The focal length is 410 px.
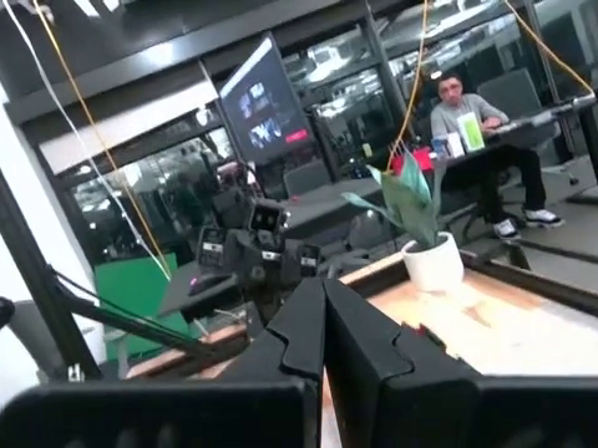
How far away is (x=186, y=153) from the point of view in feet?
12.354

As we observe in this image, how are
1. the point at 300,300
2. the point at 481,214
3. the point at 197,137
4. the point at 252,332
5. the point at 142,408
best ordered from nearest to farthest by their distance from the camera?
1. the point at 142,408
2. the point at 300,300
3. the point at 252,332
4. the point at 481,214
5. the point at 197,137

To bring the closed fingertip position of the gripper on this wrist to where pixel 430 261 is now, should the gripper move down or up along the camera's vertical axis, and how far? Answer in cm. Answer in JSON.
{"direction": "down", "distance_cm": 4.7}

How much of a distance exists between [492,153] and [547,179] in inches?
54.23

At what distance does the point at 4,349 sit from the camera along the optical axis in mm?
2479

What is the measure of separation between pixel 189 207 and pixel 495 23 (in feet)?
10.904

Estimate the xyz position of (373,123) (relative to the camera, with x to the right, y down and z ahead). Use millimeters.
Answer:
(695, -944, 3829)

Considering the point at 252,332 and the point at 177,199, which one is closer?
the point at 252,332

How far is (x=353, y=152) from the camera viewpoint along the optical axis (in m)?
3.853

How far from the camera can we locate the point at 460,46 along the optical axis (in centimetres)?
376.6

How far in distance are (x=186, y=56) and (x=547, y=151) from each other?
3.659m

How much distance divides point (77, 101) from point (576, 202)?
169.42 inches

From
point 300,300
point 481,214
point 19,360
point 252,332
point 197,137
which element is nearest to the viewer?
point 300,300

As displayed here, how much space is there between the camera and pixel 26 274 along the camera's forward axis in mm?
695

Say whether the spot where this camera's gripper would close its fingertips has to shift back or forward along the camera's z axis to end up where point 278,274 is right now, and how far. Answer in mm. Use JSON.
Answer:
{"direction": "forward", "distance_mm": 498}

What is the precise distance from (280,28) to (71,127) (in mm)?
2090

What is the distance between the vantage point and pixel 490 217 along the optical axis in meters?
3.330

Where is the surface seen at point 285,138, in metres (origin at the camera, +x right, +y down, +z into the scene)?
(-0.041, -0.266, 1.262)

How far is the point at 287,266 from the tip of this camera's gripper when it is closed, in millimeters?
491

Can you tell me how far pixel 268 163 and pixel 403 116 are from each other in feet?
9.029

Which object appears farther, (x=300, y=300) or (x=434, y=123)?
(x=434, y=123)

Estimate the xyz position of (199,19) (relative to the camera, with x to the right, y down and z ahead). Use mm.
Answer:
(-886, -1831, 3577)

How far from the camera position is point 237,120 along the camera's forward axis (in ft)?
4.955

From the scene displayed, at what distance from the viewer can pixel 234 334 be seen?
0.838 metres

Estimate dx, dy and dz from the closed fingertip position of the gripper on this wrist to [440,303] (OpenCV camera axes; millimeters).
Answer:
(223, 110, 557)

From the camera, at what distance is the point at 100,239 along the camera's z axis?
374.4cm
